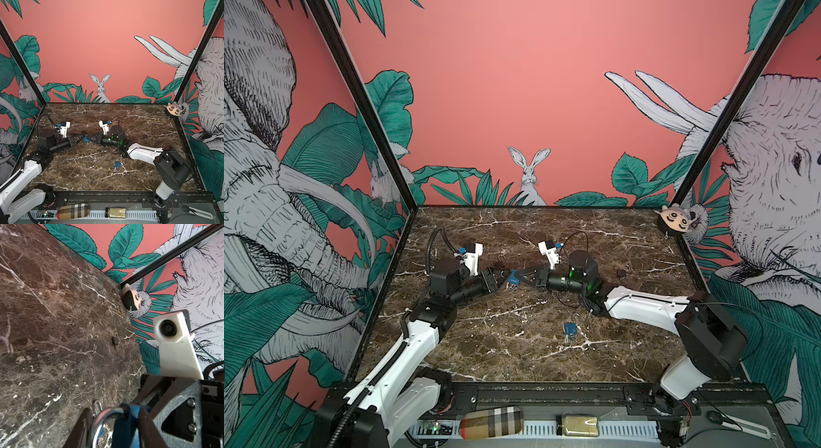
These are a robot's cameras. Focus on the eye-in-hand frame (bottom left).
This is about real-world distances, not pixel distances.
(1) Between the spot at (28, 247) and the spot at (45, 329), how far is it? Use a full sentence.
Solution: Going straight from the spot at (45, 329) to the spot at (28, 247) covers 209 millimetres.
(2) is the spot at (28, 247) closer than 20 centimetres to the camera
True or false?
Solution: false
